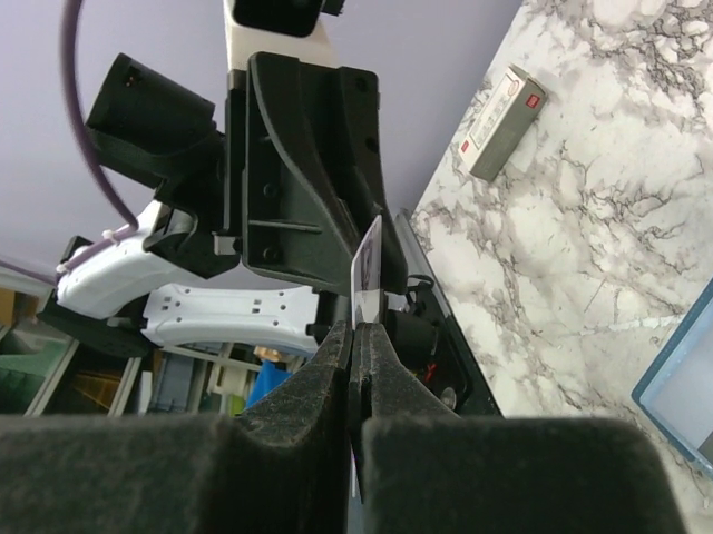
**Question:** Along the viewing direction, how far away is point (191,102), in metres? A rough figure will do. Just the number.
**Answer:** 0.29

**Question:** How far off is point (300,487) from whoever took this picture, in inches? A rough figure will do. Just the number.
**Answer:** 2

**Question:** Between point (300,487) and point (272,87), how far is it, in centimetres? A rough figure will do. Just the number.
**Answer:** 20

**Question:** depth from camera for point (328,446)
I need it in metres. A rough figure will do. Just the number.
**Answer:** 0.07

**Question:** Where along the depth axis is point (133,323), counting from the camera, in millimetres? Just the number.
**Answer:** 531

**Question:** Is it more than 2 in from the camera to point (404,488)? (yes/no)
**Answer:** No.

